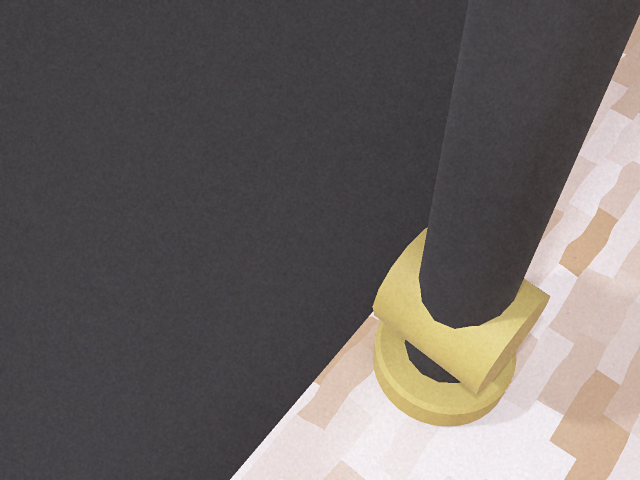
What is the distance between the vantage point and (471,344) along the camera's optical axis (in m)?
0.498

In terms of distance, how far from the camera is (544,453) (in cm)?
58.4

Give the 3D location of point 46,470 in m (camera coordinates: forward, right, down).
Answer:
(1.351, -0.510, 0.430)

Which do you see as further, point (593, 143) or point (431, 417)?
point (593, 143)

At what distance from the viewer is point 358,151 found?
1807 millimetres

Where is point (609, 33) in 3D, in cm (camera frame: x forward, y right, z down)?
(27.8, 11.1, -7.9)

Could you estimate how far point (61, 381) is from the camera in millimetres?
1451

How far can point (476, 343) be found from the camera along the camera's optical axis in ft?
1.627

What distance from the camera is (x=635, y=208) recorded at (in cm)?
72.6

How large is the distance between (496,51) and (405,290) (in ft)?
0.818

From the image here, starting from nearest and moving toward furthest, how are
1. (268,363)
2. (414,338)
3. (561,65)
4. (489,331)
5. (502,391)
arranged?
(561,65)
(489,331)
(414,338)
(502,391)
(268,363)

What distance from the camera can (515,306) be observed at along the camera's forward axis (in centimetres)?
49.6

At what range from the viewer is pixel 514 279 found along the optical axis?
0.449 meters

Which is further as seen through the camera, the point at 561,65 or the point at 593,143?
the point at 593,143

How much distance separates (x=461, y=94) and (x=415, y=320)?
22.0cm

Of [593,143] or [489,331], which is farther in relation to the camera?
[593,143]

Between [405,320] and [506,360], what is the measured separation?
91 millimetres

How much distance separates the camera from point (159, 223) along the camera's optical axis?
167.4cm

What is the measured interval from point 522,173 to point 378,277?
1255 millimetres

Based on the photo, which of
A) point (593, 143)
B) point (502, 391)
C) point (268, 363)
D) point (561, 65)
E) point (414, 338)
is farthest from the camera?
point (268, 363)

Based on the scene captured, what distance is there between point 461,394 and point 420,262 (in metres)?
0.128

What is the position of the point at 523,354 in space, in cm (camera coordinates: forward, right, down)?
(63.4, 17.8, 10.0)
